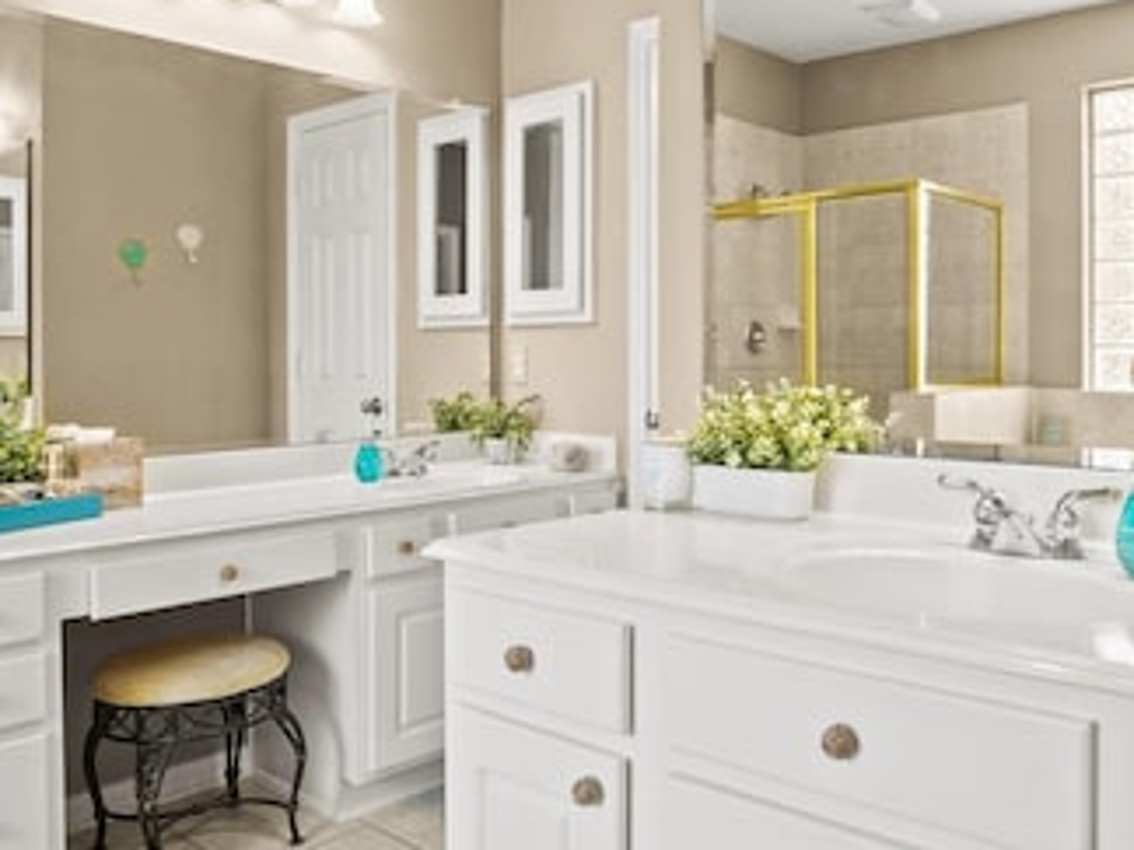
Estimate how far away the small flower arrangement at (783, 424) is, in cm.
193.1
